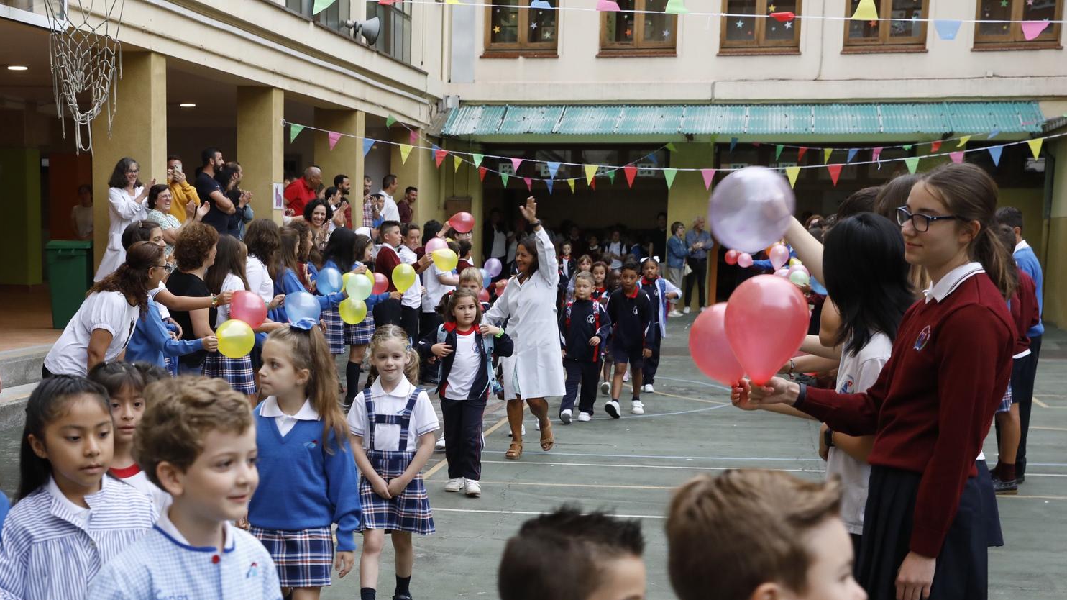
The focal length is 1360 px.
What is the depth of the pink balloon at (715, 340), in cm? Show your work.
Opposite edges: (712, 305), (733, 387)
True size ≈ 25.5 cm
Size in the image = √((733 − 712)² + (387 − 305)²) = 85 px
Distance from the camera = focal length × true size / size in the image = 1360 × 25.5 / 85 = 408.0 cm
